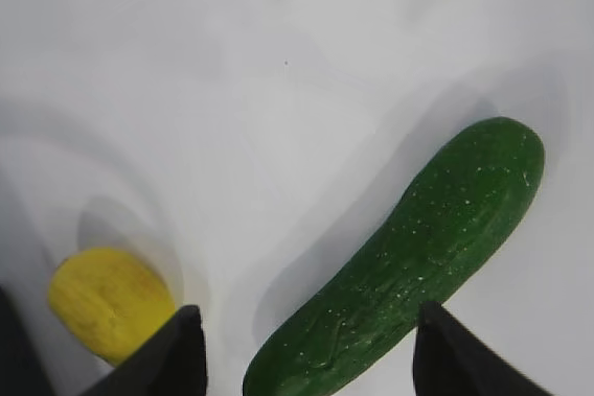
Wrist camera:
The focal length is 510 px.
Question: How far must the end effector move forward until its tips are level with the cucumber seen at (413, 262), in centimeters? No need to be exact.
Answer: 9 centimeters

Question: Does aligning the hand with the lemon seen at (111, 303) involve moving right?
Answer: no

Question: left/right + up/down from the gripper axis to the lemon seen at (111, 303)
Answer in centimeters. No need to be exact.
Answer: 10 centimeters to the left, then 7 centimeters down

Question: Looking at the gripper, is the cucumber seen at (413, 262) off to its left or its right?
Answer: right

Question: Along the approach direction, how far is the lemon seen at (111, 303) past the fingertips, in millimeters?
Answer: 127 millimeters

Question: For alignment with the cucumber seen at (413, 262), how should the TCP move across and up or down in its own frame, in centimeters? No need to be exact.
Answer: 5 centimeters to the right, then 3 centimeters down

